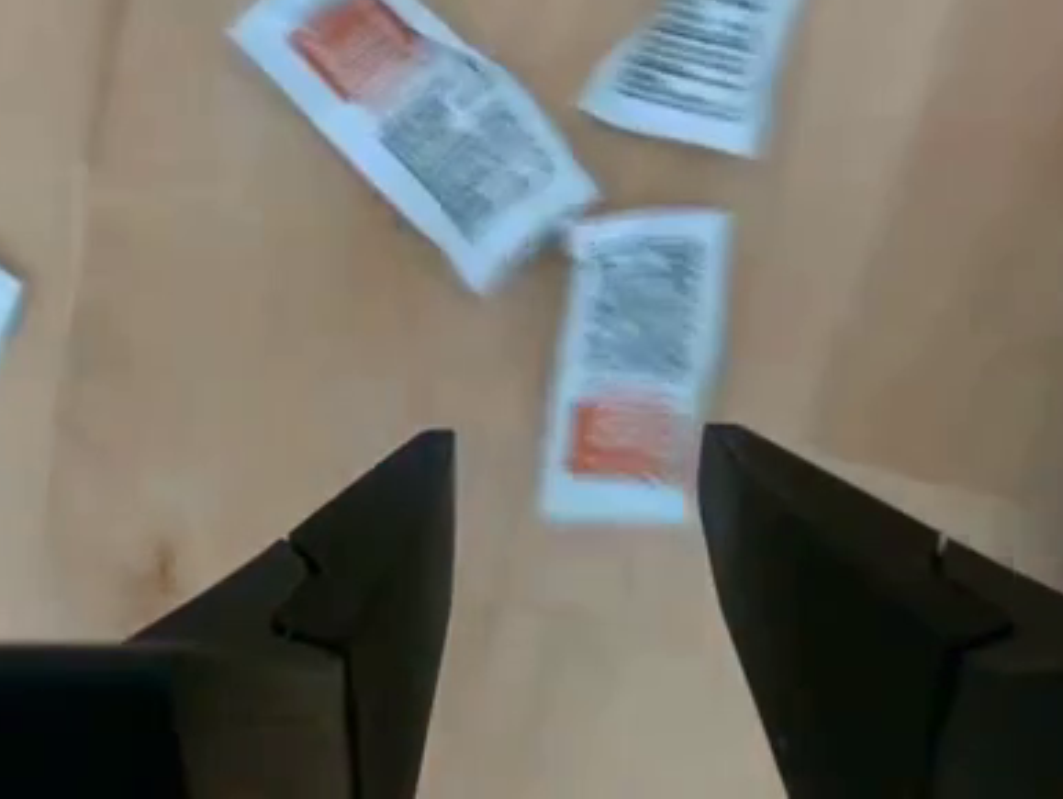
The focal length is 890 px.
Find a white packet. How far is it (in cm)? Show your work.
Pixel: (419, 108)
Edge pixels: (356, 167), (474, 53)
Size in the image = sqrt((474 - 356)^2 + (167 - 53)^2) = 164 px
Physical size ≈ 2.9 cm
Depth = focal length * physical size / size in the image = 890 * 2.9 / 164 = 15.7 cm
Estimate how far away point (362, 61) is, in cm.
15.4
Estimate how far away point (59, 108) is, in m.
0.159
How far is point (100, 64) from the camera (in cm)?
15.7
